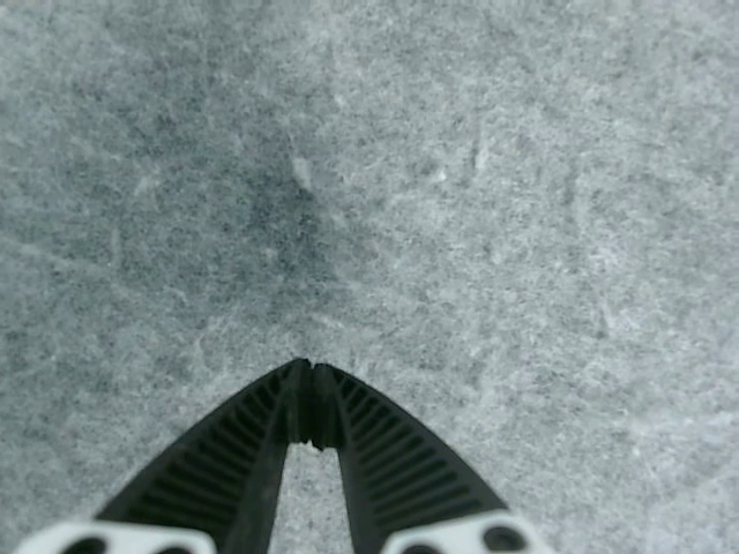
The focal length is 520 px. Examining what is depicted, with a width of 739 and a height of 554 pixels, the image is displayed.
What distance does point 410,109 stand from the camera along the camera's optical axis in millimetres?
154

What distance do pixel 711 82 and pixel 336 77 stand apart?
112mm

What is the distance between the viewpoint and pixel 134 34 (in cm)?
15.5

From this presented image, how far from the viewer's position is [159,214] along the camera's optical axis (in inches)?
6.02

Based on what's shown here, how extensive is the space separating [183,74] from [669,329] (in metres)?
0.161

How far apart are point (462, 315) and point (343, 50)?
8.5 centimetres

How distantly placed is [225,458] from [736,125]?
0.168 metres

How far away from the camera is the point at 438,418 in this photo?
6.01 inches

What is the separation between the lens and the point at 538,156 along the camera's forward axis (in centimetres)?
15.5

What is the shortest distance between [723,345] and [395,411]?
112 mm

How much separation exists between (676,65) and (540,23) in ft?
0.138

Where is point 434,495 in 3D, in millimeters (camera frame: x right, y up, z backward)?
(12, -36, -84)

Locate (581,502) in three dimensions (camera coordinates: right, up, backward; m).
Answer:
(0.064, -0.067, -0.154)

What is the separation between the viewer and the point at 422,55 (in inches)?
6.09

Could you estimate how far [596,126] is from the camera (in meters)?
0.155

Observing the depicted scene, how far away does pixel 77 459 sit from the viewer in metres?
0.151

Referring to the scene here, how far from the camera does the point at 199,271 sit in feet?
0.500

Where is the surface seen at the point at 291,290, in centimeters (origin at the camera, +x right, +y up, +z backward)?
(-2.1, -0.5, -15.3)
